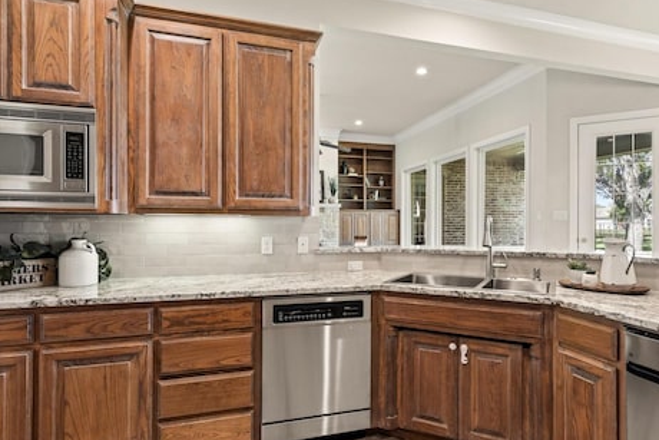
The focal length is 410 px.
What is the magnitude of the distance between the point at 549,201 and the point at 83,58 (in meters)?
3.97

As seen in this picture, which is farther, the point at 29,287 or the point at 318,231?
the point at 318,231

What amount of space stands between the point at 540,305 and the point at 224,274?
190 cm

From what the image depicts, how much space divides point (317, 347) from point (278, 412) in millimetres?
380

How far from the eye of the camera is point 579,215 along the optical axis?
3895 mm

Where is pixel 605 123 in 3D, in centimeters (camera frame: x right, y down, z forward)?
(273, -95, 383)

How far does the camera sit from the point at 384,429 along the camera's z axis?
228 centimetres

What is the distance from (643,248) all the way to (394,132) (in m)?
4.46

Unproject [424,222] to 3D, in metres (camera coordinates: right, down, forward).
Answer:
(1.66, 0.05, 6.89)

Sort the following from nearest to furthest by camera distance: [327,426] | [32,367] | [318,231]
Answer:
[32,367] < [327,426] < [318,231]

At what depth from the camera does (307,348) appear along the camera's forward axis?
2190 millimetres

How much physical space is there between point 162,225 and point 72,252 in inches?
20.5

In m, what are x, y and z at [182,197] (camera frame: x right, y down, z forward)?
(-0.80, -0.12, 2.33)

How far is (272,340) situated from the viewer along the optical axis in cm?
215

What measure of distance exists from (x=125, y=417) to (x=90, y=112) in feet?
4.79

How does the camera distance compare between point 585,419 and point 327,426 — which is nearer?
point 585,419

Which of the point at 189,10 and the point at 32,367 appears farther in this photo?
the point at 189,10

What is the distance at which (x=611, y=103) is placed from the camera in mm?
3816

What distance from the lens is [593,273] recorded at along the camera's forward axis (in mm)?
2104

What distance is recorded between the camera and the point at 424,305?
2157mm

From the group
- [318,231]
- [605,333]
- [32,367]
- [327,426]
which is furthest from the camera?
[318,231]

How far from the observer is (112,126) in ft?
7.15

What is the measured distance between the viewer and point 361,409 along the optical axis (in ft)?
7.39
